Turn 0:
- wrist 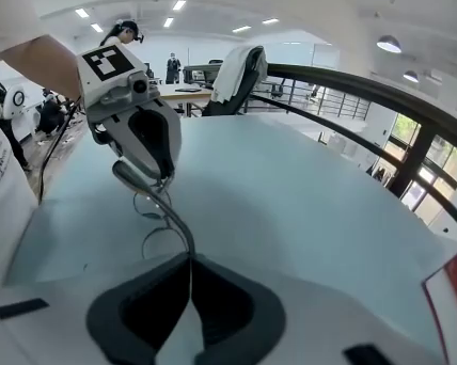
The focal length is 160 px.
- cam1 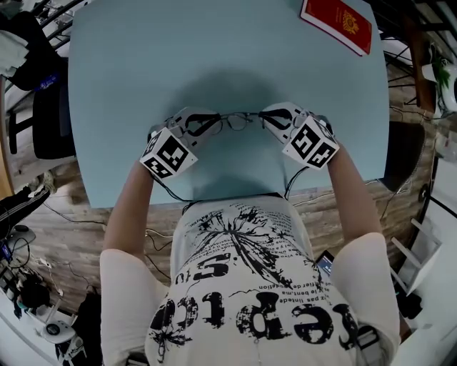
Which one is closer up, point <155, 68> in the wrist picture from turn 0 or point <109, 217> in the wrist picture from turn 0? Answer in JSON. {"estimate": "point <109, 217> in the wrist picture from turn 0"}
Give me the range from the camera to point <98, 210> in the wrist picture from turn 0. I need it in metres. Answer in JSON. {"estimate_m": 0.212}
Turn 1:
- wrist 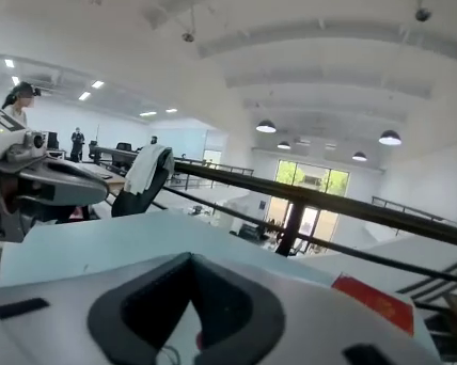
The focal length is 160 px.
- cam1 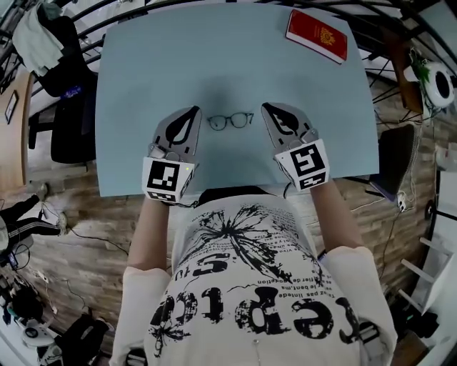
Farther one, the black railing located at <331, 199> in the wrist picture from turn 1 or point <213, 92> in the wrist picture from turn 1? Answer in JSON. {"estimate": "point <213, 92> in the wrist picture from turn 1"}
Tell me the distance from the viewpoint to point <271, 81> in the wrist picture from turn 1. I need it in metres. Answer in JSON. {"estimate_m": 4.109}
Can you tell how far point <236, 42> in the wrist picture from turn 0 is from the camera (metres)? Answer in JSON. {"estimate_m": 4.935}
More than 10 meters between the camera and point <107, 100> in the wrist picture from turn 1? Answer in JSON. {"estimate": false}
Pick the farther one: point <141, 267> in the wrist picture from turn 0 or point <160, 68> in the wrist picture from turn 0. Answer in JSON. {"estimate": "point <160, 68> in the wrist picture from turn 0"}
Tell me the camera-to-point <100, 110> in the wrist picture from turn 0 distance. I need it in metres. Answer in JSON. {"estimate_m": 0.150}
